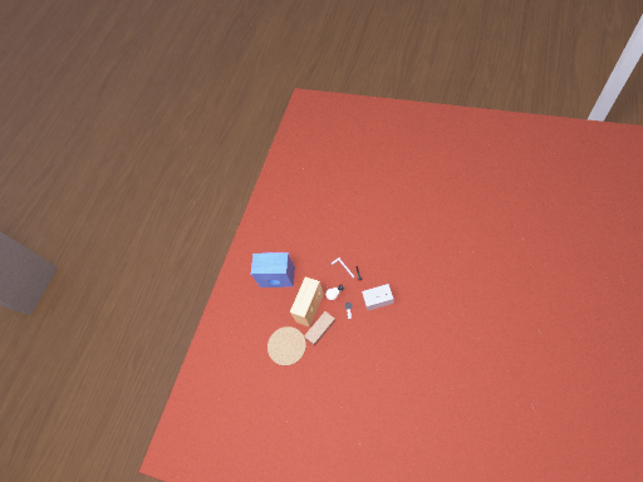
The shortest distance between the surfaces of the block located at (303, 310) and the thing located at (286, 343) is 1.5cm.
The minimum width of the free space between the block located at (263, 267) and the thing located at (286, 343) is 10.6cm.
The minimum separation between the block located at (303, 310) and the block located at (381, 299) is 9.8cm.
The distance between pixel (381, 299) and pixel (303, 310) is 18.8cm.
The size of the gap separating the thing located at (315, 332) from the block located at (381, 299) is 8.1cm.
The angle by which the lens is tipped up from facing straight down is 29°.
